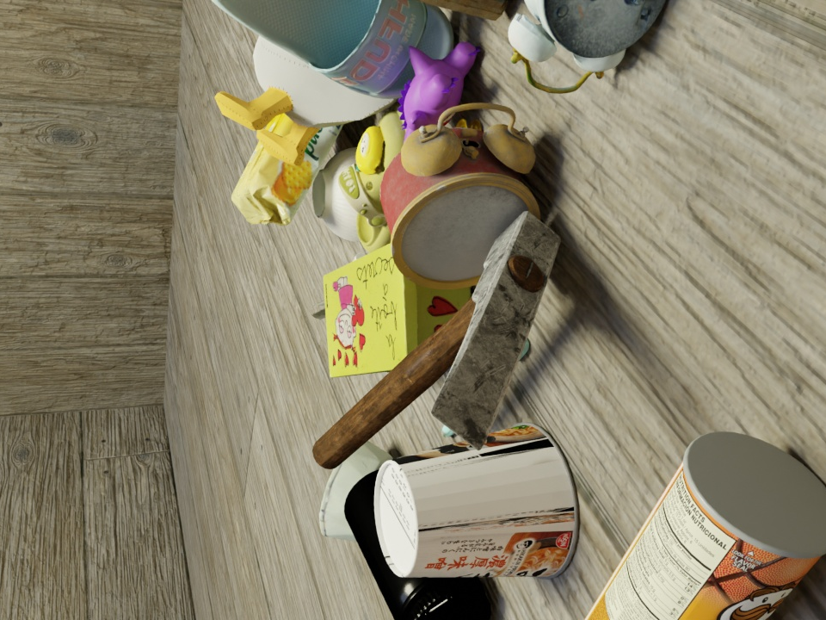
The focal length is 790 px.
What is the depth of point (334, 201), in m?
0.934
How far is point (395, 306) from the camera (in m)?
0.762
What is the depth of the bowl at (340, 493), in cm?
88.1
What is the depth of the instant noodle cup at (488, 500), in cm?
61.4
